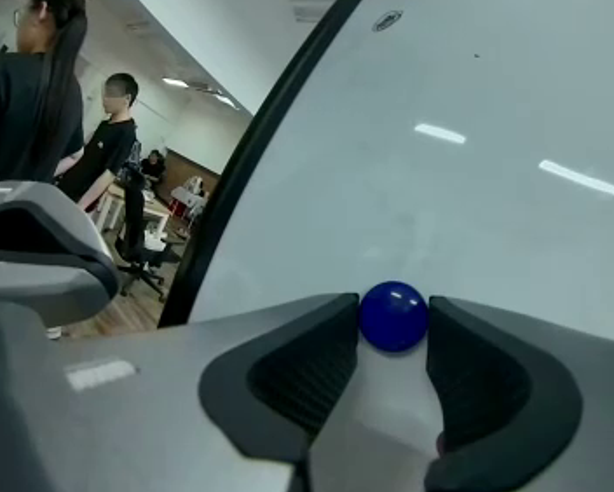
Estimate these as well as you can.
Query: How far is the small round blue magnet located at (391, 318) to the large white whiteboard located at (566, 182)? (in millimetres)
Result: 107 millimetres
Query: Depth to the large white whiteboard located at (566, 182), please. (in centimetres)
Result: 8.3 centimetres
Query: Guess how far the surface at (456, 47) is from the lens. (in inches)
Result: 4.3 inches
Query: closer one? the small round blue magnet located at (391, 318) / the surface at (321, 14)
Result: the small round blue magnet located at (391, 318)
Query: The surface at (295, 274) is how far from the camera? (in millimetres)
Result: 133 millimetres
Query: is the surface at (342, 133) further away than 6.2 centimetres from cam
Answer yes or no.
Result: yes
